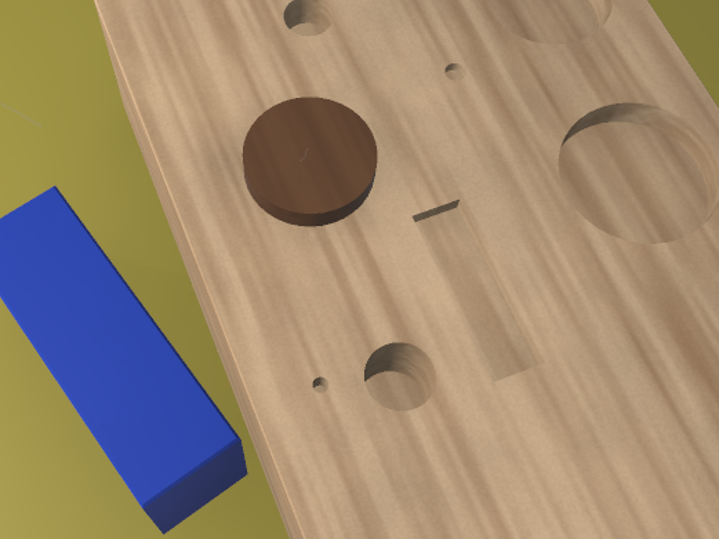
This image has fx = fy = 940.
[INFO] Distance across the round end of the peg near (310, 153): 3.6 cm
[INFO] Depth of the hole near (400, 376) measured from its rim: 2.3 cm
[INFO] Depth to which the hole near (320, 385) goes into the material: 0.7 cm
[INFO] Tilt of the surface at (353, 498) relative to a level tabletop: 0 degrees
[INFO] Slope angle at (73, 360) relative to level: 0 degrees
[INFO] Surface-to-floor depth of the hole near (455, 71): 0.3 cm
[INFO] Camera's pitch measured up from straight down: 25 degrees
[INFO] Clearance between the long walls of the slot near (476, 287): 1.4 cm
